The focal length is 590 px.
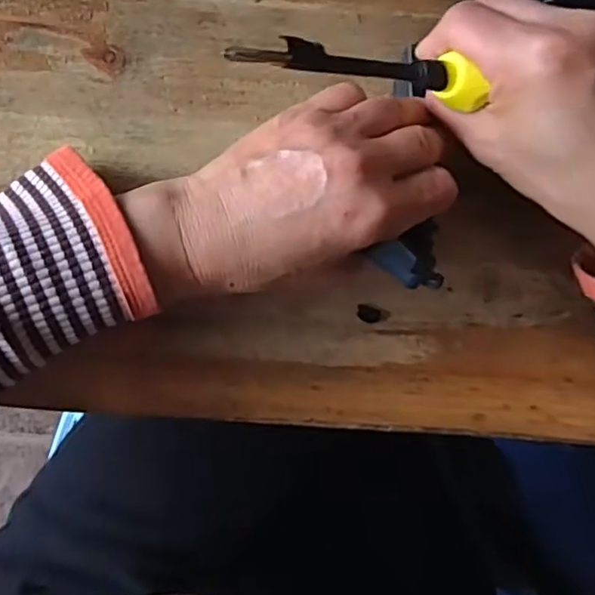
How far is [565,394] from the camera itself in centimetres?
34.2

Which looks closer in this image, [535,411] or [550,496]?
[535,411]

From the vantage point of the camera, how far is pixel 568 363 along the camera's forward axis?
1.122 feet

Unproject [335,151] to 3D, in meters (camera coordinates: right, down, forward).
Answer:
(0.014, -0.057, 0.232)

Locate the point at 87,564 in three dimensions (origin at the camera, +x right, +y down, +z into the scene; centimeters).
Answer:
(-12.5, 14.8, 37.3)

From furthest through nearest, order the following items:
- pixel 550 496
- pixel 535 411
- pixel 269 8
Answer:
1. pixel 550 496
2. pixel 535 411
3. pixel 269 8

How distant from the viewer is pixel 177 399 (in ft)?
0.95

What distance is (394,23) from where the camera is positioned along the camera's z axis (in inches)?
12.44

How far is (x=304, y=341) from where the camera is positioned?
0.30 metres

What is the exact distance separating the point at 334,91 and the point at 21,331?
16.4 centimetres

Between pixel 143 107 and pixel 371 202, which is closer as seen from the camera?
pixel 371 202

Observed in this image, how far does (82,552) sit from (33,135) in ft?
0.81

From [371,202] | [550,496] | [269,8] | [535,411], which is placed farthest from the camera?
[550,496]

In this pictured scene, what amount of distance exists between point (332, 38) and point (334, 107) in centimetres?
8.1

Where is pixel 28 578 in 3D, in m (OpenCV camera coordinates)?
(-0.160, 0.159, 0.371)

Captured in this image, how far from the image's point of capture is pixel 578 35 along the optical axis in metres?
0.23

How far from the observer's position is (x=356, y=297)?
31.2 centimetres

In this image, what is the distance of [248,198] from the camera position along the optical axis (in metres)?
0.24

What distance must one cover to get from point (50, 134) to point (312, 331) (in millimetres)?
159

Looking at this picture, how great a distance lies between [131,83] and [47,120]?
4.7 centimetres

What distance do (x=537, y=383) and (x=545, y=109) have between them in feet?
0.48

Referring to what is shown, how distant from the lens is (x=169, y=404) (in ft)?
0.95
